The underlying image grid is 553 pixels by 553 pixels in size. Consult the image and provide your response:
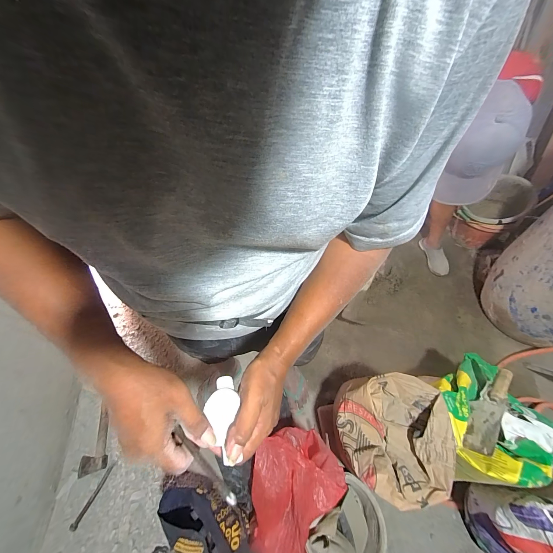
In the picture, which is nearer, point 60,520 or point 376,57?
point 376,57

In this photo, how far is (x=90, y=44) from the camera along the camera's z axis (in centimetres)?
11.5

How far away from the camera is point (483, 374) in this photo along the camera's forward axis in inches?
31.18

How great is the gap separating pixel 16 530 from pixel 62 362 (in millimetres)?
522

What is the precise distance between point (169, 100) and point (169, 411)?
271mm

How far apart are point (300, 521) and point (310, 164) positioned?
33.33 inches

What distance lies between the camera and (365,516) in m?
0.834

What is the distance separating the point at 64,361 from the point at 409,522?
1450 mm

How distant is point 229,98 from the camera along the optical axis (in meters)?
0.130

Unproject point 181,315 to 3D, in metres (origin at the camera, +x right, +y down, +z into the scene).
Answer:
(-0.104, 0.043, 0.280)

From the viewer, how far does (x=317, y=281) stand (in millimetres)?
354

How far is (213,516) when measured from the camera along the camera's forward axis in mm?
732

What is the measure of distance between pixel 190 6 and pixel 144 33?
0.022 meters

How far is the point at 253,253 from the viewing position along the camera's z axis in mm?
244

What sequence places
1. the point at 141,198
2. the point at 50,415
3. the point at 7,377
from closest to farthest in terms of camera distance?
the point at 141,198
the point at 7,377
the point at 50,415

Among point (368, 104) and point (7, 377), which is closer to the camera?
point (368, 104)

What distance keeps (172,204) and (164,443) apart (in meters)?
0.237

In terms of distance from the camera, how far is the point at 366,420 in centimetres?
72.4

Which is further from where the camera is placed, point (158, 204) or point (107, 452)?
point (107, 452)

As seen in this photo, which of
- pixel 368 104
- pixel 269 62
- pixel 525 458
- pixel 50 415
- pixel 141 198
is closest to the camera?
pixel 269 62

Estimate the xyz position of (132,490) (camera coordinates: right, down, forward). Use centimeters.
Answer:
(-53.6, 79.7, 94.9)

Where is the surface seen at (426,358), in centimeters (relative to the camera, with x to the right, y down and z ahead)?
(66.2, 36.2, 112.9)

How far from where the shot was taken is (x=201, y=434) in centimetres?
28.6
